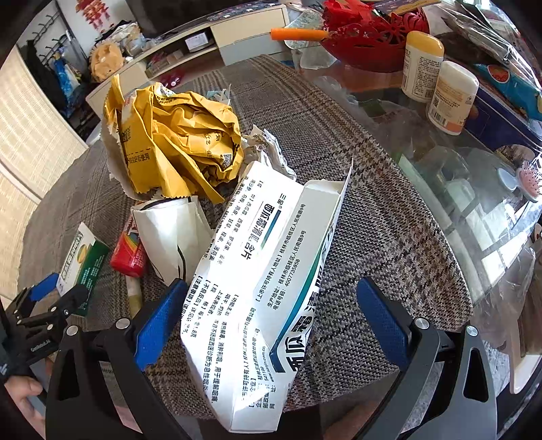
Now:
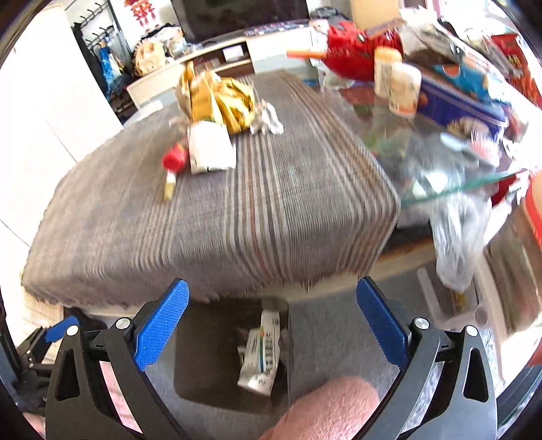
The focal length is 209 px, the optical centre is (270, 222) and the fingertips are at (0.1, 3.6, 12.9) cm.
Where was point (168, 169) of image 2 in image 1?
[125, 275]
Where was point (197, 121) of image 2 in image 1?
[143, 198]
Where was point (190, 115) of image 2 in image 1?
[128, 176]
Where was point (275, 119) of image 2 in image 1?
[282, 160]
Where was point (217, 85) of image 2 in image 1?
[166, 112]
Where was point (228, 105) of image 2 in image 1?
[189, 152]
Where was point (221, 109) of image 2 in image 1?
[178, 165]
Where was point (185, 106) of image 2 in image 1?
[118, 156]
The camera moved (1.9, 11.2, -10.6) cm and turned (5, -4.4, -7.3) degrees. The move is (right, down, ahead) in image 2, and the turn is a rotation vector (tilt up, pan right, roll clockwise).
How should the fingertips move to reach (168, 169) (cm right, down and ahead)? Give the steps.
Same point in image 1: (125, 275)
Lens distortion: too large to triangulate
Depth by eye: about 24.9 cm
Right of the camera: about -13.6 cm
Down from the camera: about -7.1 cm
From the fingertips = (right, down, depth) - fingertips = (-13.6, -7.1, 24.9) - (0.1, 3.6, 12.9) = (-13.7, -10.7, 12.0) cm
Between the fingers? no
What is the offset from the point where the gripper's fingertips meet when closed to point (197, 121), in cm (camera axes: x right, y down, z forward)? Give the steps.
Same point in image 1: (143, 198)
Lens distortion: too large to triangulate
Depth by eye: about 23.6 cm
Right of the camera: about -9.4 cm
Down from the camera: about -13.2 cm
From the fingertips = (right, down, depth) - fingertips = (-9.4, -13.2, 23.6) - (0.1, 3.6, 12.9) = (-9.5, -16.8, 10.7) cm
Between the fingers? no
